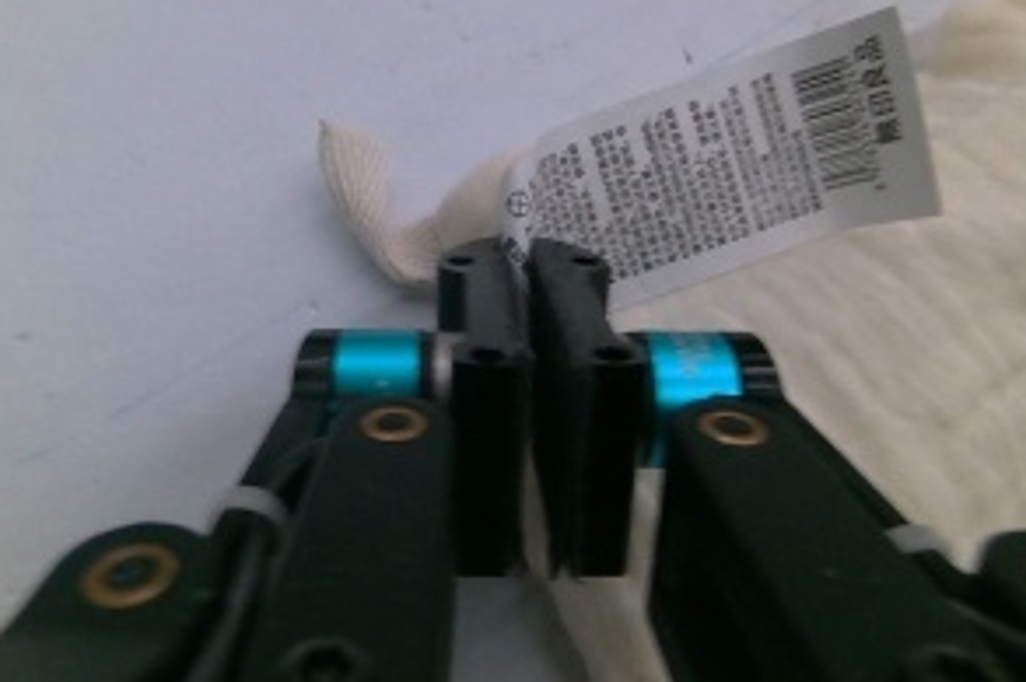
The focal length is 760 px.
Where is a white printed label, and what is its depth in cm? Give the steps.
Pixel: (730, 166)
Endpoints: (502, 231), (918, 109)
Size in pixels = √((918 − 502)² + (231 − 109)²) = 434 px
Physical size ≈ 6.0 cm
Depth = focal length × physical size / size in pixels = 760 × 6.0 / 434 = 10.5 cm
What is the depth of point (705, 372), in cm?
7.7
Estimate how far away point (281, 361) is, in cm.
11.4
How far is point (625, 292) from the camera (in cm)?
10.3
